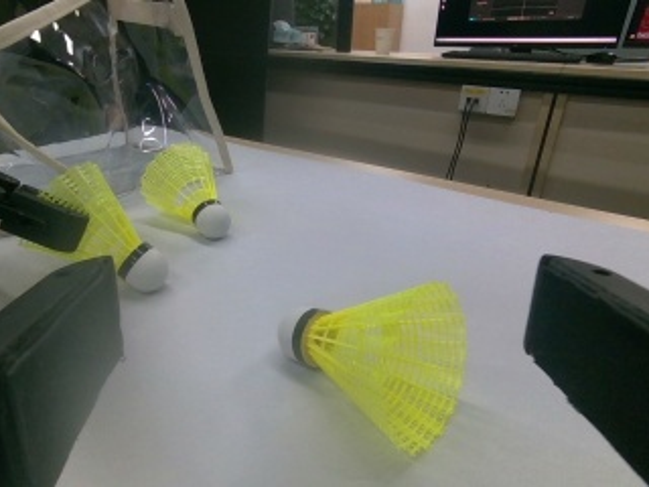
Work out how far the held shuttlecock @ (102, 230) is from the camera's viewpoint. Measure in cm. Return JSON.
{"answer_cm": 24.2}
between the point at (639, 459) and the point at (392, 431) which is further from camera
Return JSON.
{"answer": "point at (392, 431)"}
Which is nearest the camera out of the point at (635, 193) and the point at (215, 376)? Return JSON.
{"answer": "point at (215, 376)"}
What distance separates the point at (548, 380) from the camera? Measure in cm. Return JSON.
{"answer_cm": 21.4}
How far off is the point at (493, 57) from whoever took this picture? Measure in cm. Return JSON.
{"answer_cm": 151.7}
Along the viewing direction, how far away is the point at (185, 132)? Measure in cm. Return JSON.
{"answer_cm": 44.9}
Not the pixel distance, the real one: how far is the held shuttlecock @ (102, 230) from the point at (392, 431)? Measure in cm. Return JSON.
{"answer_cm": 18.7}
